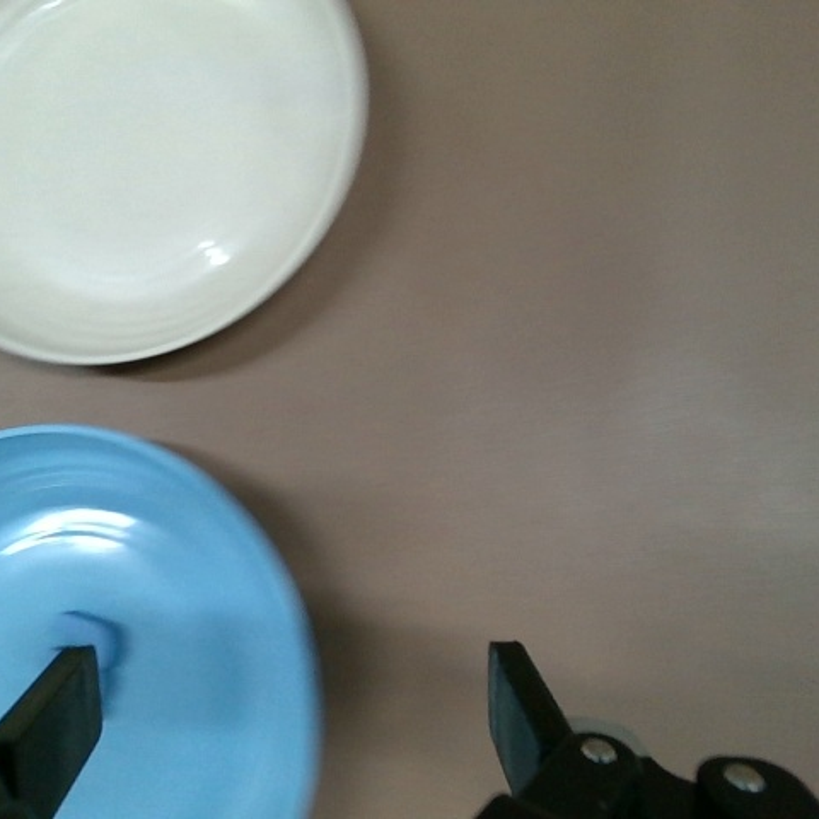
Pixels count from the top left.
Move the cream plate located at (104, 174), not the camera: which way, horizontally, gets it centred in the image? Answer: right
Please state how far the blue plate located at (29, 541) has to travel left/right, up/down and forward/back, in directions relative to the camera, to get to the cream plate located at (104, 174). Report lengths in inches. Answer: 0.7 inches right, 5.9 inches up, 1.1 inches forward
